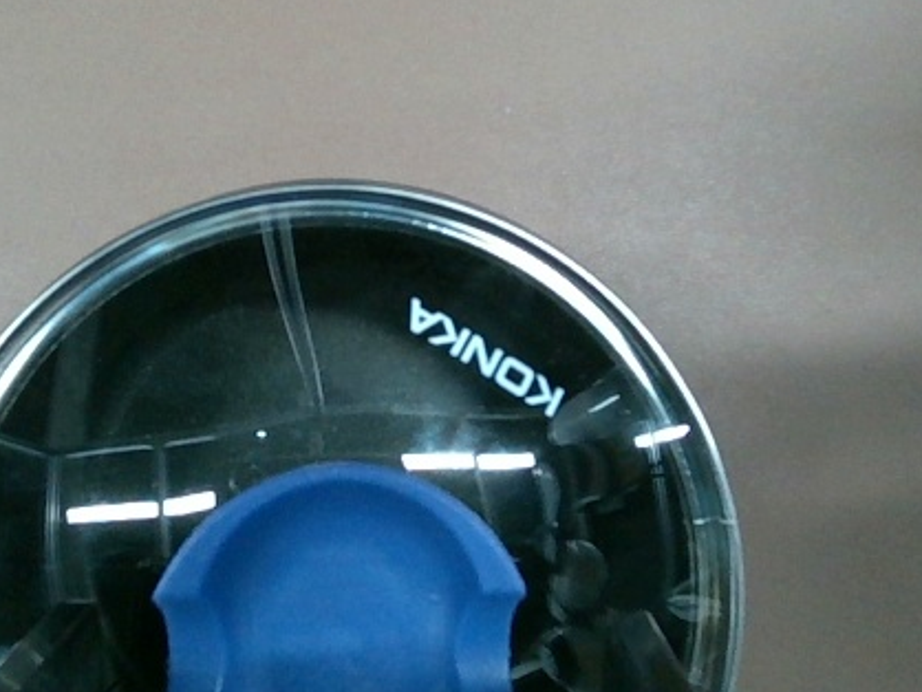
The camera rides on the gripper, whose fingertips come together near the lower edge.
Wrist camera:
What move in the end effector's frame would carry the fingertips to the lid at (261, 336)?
left: 2.3 centimetres; up: 5.9 centimetres; forward: 3.6 centimetres
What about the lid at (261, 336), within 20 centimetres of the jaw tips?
yes
